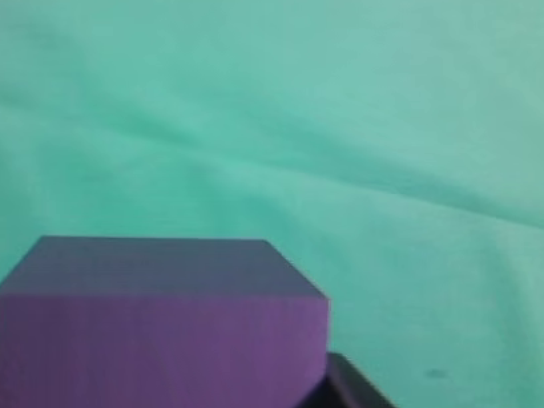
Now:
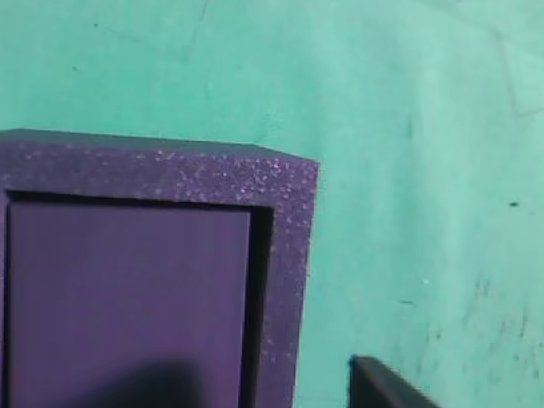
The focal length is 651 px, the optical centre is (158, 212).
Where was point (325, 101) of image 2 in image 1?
out of view
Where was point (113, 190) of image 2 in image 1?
out of view
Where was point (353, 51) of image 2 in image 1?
out of view
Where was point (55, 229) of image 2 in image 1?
out of view
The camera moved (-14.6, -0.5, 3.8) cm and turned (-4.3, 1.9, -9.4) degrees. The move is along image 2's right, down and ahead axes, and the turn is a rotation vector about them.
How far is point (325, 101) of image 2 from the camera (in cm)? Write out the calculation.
In image 1: out of view, so can't triangulate
Depth ≈ 22.8 cm
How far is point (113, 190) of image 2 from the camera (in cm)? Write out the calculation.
In image 1: out of view, so can't triangulate
Depth ≈ 14.7 cm
